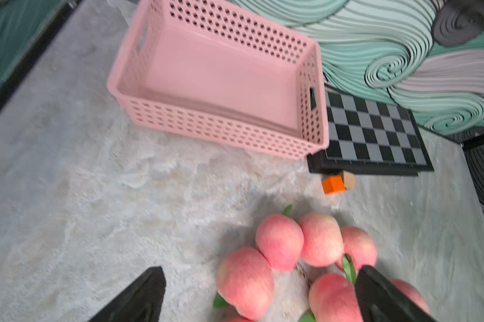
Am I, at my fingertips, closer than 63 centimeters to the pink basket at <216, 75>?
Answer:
yep
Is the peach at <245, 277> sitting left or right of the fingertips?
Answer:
The answer is left.
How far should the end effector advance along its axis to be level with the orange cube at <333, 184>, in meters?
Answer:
Around 0.275 meters to go.
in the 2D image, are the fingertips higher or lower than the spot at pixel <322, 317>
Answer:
In the 2D image, the fingertips appear higher than the spot at pixel <322, 317>.
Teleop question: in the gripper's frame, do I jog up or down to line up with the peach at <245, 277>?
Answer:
In the gripper's own frame, pointing straight at the peach at <245, 277> requires the gripper to move down.
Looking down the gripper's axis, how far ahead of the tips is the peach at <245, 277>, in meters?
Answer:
That'd be 0.098 meters.
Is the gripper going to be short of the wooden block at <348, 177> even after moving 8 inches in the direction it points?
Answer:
yep
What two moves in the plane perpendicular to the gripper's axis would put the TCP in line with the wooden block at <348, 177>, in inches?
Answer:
The gripper should go 7.6 inches to the right and 4.9 inches down.
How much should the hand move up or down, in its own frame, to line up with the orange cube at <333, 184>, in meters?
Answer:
The up/down offset of the orange cube at <333, 184> from the tool axis, in the end effector's frame, is 0.128 meters down.
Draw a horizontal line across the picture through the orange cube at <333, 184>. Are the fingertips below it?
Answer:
Yep.
